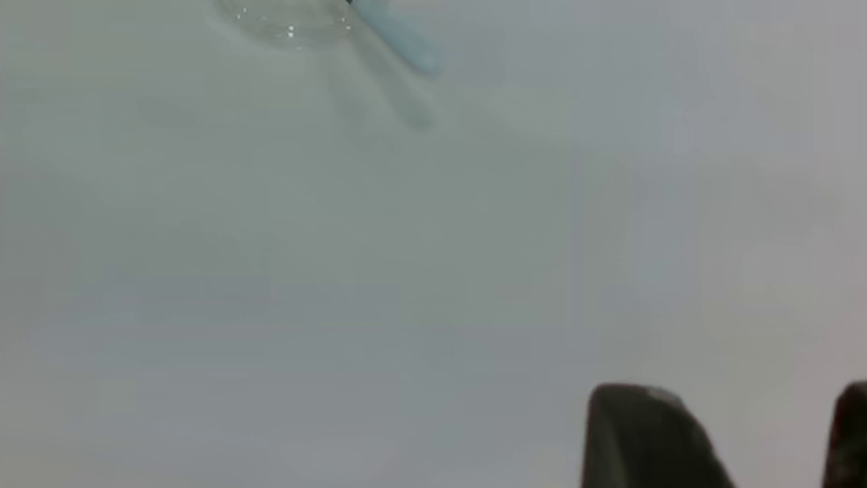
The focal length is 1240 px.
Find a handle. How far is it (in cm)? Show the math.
Pixel: (413, 48)
Edge pixels: (355, 0), (440, 71)
Size in pixels = √((440 - 355)² + (71 - 0)²) = 111 px
True size ≈ 5.3 cm
Depth = focal length · true size / size in pixels = 1240 · 5.3 / 111 = 59.2 cm
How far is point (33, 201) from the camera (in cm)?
52.4
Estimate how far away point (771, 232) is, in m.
0.523
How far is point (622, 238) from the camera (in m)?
0.520
